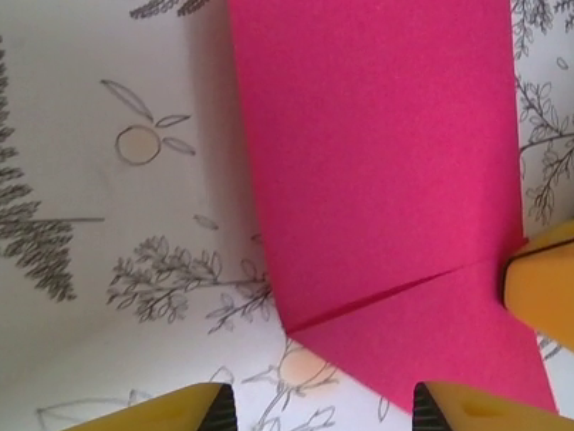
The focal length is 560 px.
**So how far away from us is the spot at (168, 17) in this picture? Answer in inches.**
4.4 inches

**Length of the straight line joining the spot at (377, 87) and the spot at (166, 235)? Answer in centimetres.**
5.9 centimetres

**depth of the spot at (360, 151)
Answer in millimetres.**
129 millimetres

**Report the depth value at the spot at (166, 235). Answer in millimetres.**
116 millimetres

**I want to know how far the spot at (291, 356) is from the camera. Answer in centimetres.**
13.4 centimetres

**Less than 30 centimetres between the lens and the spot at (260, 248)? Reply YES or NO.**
YES

